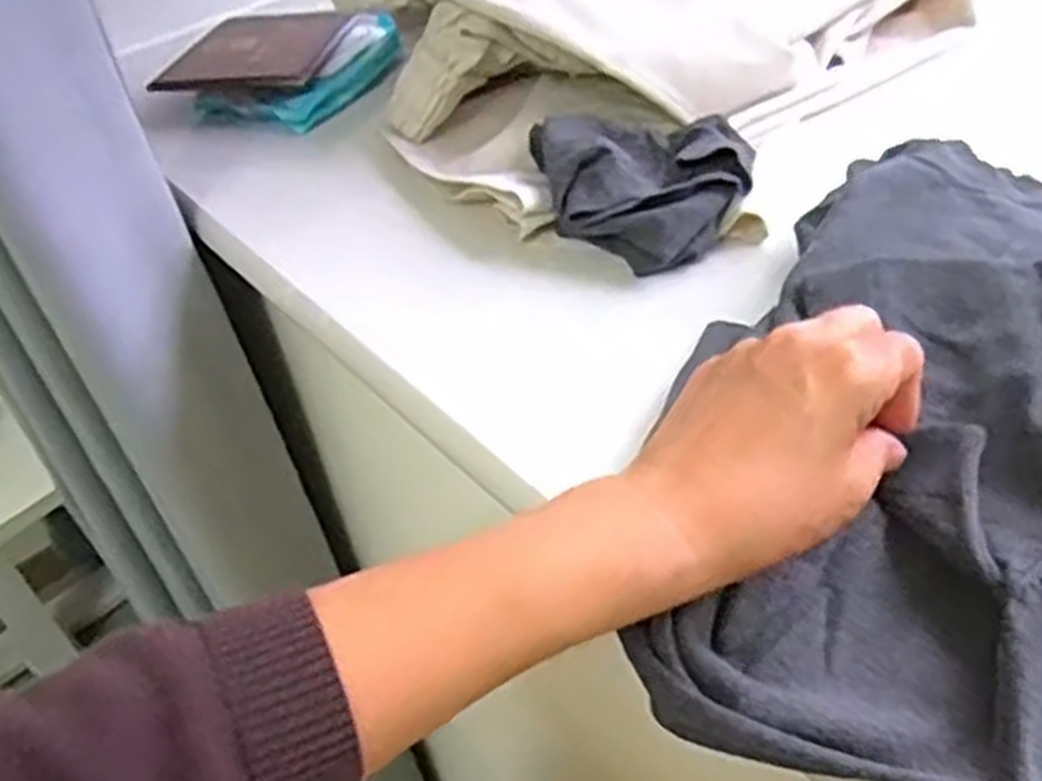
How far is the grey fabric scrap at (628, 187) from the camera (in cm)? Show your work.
Opposite edges: (531, 156), (755, 156)
Actual size ≈ 12.2 cm
Size in pixels = 755 − 531 = 224 px
Focal length ≈ 1030 px
Depth = focal length × actual size ÷ size in pixels = 1030 × 12.2 ÷ 224 = 56.1 cm
